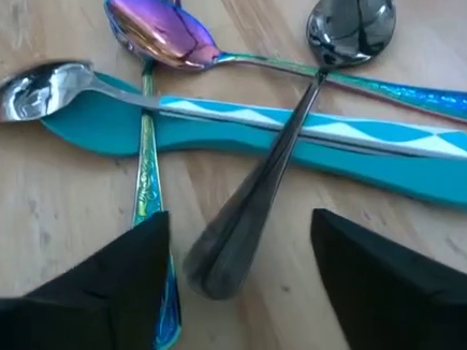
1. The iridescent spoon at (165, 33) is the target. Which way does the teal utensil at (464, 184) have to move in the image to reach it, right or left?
left
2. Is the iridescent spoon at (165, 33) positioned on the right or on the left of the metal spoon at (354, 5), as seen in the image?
left
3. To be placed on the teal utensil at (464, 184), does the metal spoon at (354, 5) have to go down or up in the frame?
down
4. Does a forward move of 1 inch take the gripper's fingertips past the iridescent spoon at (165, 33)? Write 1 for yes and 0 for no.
0
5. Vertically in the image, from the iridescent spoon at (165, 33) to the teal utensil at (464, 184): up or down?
down
